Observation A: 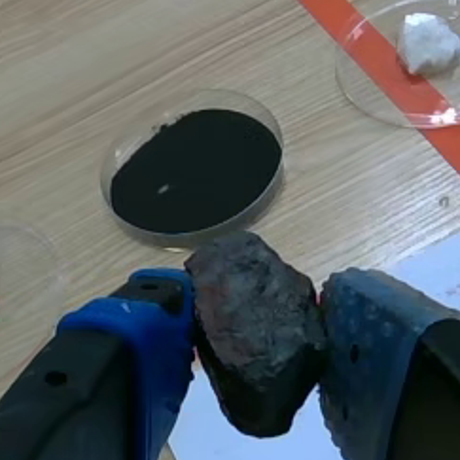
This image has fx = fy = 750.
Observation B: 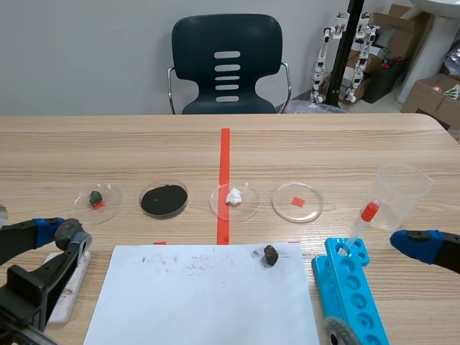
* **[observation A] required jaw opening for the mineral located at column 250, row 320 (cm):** 2.1
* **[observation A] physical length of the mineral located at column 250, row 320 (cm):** 3.4
